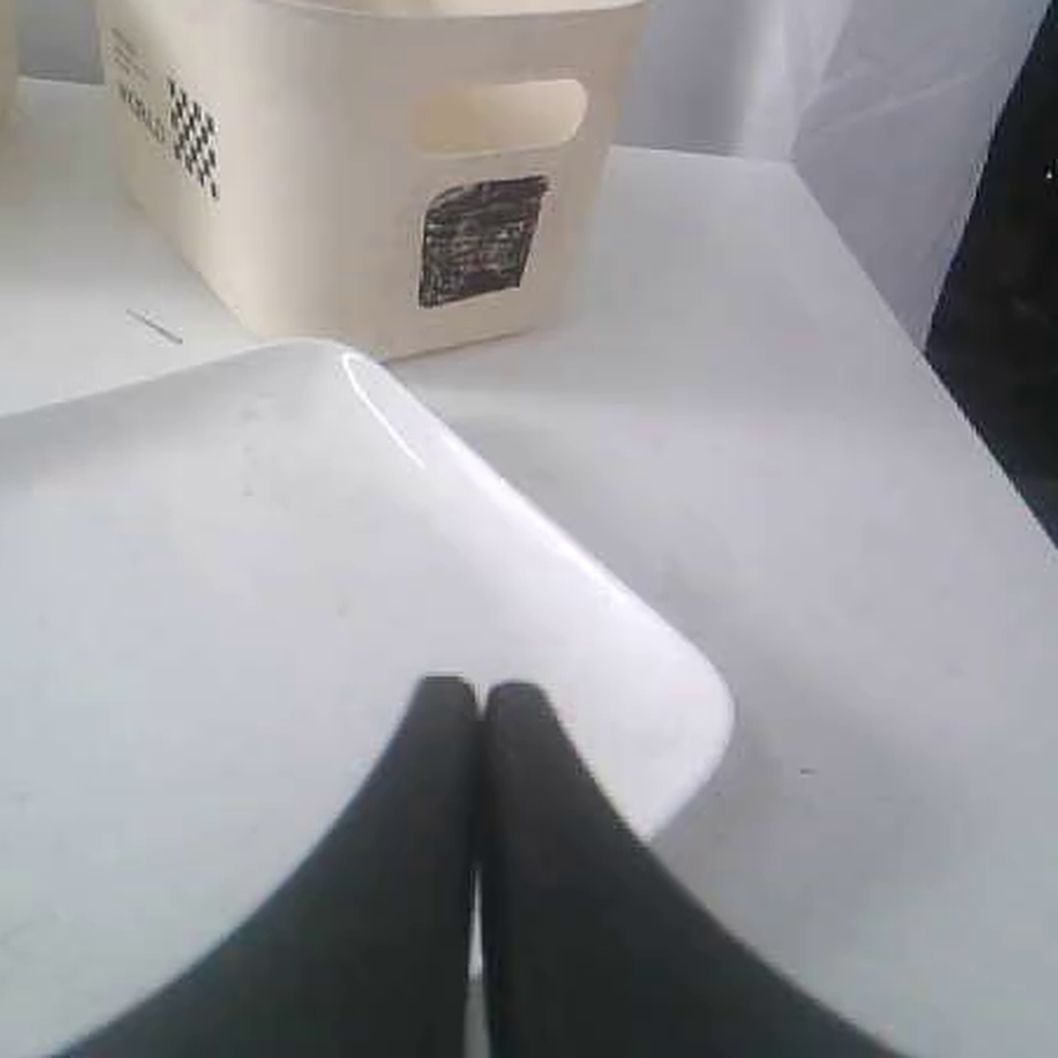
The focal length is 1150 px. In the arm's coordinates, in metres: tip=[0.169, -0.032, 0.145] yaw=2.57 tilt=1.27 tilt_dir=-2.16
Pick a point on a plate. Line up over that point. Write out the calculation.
Plate: at (85, 710)
Where the gripper would land: below the picture
Offset right in the picture: about -0.098 m
Offset up in the picture: about 0.137 m
Picture right, in the arm's axes = (cos(yaw), sin(yaw)) = (cos(2.57), sin(2.57)) = (-0.841, 0.541)
Picture up, in the arm's axes = (-sin(yaw), cos(yaw)) = (-0.541, -0.841)
Move = offset right * picture right + offset up * picture up = -0.098 * (-0.841, 0.541) + 0.137 * (-0.541, -0.841) = (0.008, -0.168) m
New position = tip + move = (0.169, -0.032) + (0.008, -0.168) = (0.177, -0.200) m
Distance to move = sqrt(0.008^2 + (-0.168)^2) = 0.168 m
Lined up before the move (within 0.02 m)? 0.168 >= 0.02, so no
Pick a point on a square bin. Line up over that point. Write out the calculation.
Square bin: at (366, 122)
Where the gripper would land: below the picture
Offset right in the picture: about -0.036 m
Offset up in the picture: about 0.303 m
Picture right, in the arm's axes = (cos(yaw), sin(yaw)) = (cos(2.57), sin(2.57)) = (-0.841, 0.541)
Picture up, in the arm's axes = (-sin(yaw), cos(yaw)) = (-0.541, -0.841)
Move = offset right * picture right + offset up * picture up = -0.036 * (-0.841, 0.541) + 0.303 * (-0.541, -0.841) = (-0.134, -0.274) m
New position = tip + move = (0.169, -0.032) + (-0.134, -0.274) = (0.035, -0.306) m
Distance to move = sqrt((-0.134)^2 + (-0.274)^2) = 0.305 m
Lined up before the move (within 0.02 m)? 0.305 >= 0.02, so no
